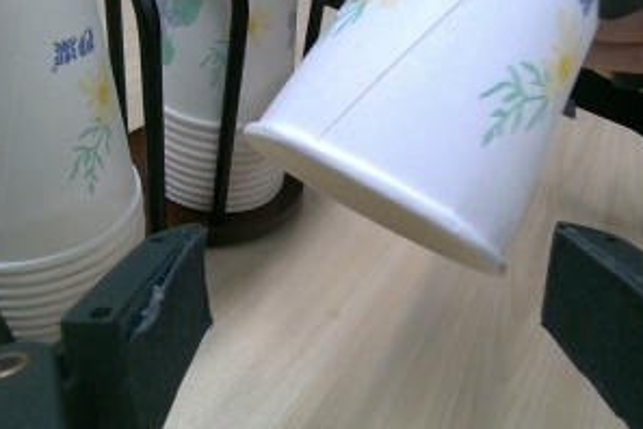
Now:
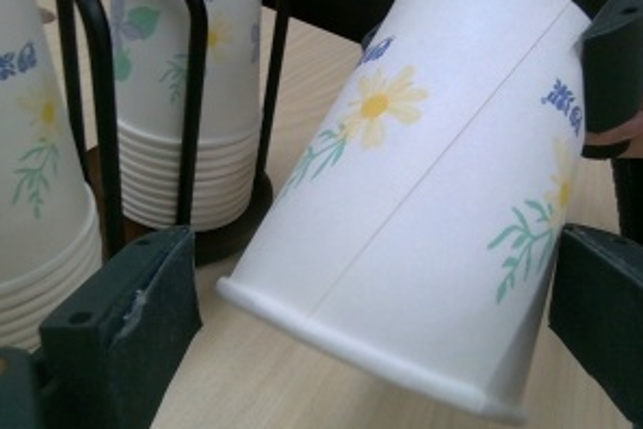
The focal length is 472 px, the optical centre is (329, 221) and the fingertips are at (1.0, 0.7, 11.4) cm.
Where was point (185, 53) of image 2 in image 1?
[226, 35]
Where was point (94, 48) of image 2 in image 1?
[144, 33]
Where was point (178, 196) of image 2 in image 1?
[216, 177]
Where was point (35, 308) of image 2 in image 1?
[88, 278]
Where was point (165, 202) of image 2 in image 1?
[203, 183]
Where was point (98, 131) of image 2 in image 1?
[145, 113]
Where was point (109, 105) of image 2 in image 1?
[157, 87]
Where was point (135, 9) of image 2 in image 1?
out of view
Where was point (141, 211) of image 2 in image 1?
[181, 192]
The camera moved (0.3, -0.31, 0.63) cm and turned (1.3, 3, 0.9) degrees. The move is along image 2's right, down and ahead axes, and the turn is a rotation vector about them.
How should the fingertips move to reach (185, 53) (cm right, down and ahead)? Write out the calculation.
Match in image 1: (226, 35)
Lens distortion: small
Without the rotation = (226, 35) rotated by (-1.3, -3, -0.9) degrees = (198, 47)
Parallax in x = 198 - 185 = 13 px
Pixels from centre = 198 - 329 = -131 px
Depth = (focal length * move right - pixels from centre * move ahead) / parallax = (472 * 0.3 - (-131) * 0.63) / 13 = (141.6 - (-82.53)) / 13 = 224.13 / 13 = 17.2 cm
Right of the camera = (x - centre x) * depth / focal length = (185 - 329) * 17.2 / 472 = -5.2 cm
Down from the camera = (y - centre y) * depth / focal length = (53 - 221) * 17.2 / 472 = -6.1 cm
From the fingertips = (right, down, depth) - fingertips = (-5.2, -6.1, 17.2) - (1.0, 0.7, 11.4) = (-6.2, -6.8, 5.8) cm
Would closing now pinch that exact spot? no
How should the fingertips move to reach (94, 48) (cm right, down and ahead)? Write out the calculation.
Match in image 1: (144, 33)
Lens distortion: small
Without the rotation = (144, 33) rotated by (-1.3, -3, -0.9) degrees = (114, 44)
Parallax in x = 114 - 94 = 20 px
Pixels from centre = 114 - 329 = -215 px
Depth = (focal length * move right - pixels from centre * move ahead) / parallax = (472 * 0.3 - (-215) * 0.63) / 20 = (141.6 - (-135.45)) / 20 = 277.05 / 20 = 13.9 cm
Right of the camera = (x - centre x) * depth / focal length = (94 - 329) * 13.9 / 472 = -6.9 cm
Down from the camera = (y - centre y) * depth / focal length = (48 - 221) * 13.9 / 472 = -5.1 cm
From the fingertips = (right, down, depth) - fingertips = (-6.9, -5.1, 13.9) - (1.0, 0.7, 11.4) = (-7.9, -5.8, 2.5) cm
Would closing now pinch that exact spot? no
